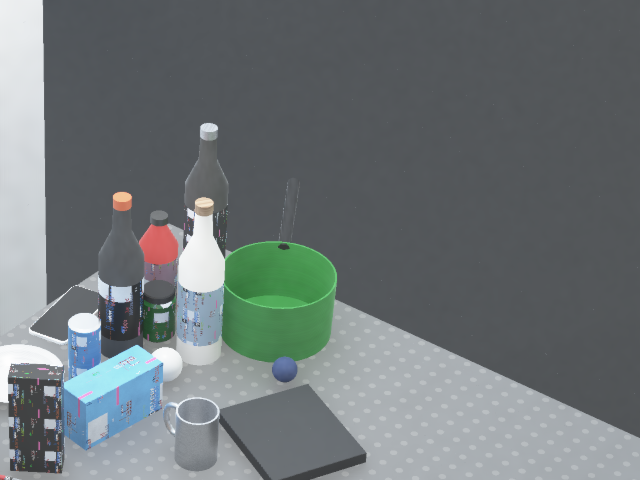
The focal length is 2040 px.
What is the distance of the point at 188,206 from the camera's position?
3.543m

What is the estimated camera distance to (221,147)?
5514 millimetres

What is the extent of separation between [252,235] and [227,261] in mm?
1677

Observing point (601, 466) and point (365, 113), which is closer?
point (601, 466)

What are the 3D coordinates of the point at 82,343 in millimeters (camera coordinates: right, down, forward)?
(-381, 166, 3270)

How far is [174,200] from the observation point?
5280 mm

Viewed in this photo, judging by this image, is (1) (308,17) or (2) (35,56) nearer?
(2) (35,56)

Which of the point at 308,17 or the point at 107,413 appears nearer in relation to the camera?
the point at 107,413

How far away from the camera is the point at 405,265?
5099mm

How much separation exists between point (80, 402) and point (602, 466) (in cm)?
83.9

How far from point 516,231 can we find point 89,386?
2251mm

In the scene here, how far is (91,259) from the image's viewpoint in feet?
16.513

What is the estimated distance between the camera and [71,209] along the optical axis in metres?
5.214

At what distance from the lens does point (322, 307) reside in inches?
134.51

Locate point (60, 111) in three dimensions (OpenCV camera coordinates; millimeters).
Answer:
(-716, -355, 5618)

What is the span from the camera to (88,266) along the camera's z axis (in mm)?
5007

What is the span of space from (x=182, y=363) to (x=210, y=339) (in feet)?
0.214
